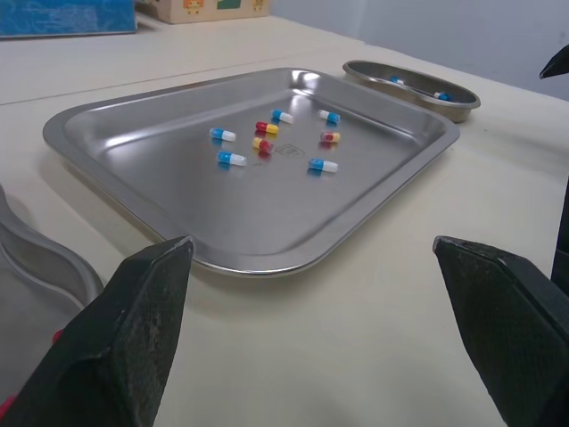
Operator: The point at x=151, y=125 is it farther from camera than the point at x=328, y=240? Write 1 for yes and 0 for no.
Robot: 1
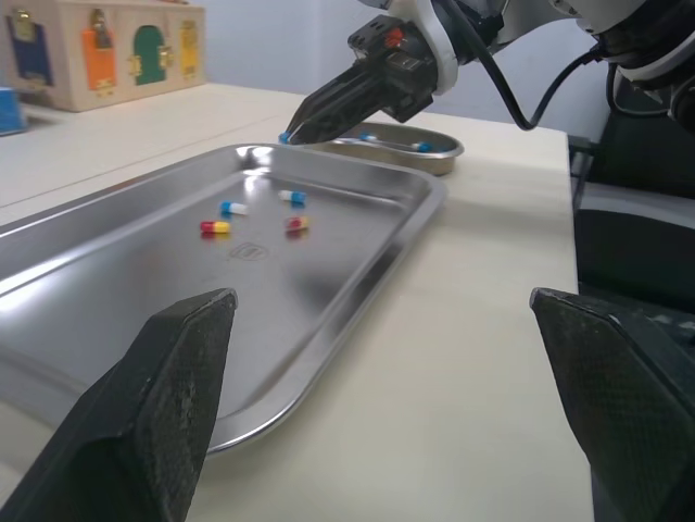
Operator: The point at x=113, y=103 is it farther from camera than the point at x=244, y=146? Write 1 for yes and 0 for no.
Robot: 1
